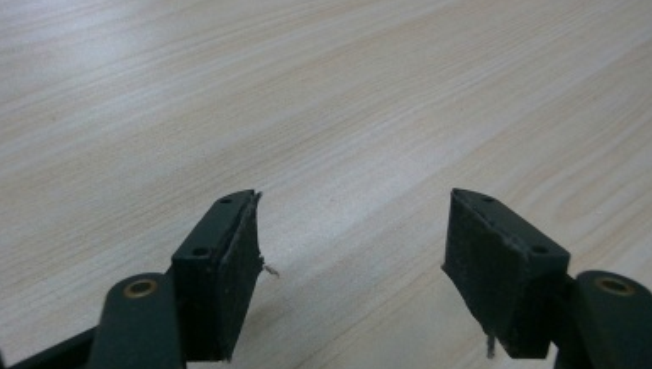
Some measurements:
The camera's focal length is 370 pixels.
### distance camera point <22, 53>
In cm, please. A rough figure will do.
16 centimeters

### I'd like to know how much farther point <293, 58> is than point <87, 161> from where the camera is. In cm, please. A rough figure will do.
4 centimeters

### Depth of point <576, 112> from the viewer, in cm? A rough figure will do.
18 centimeters

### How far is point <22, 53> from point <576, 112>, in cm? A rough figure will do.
26 centimeters

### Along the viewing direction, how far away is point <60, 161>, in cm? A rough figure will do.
14 centimeters

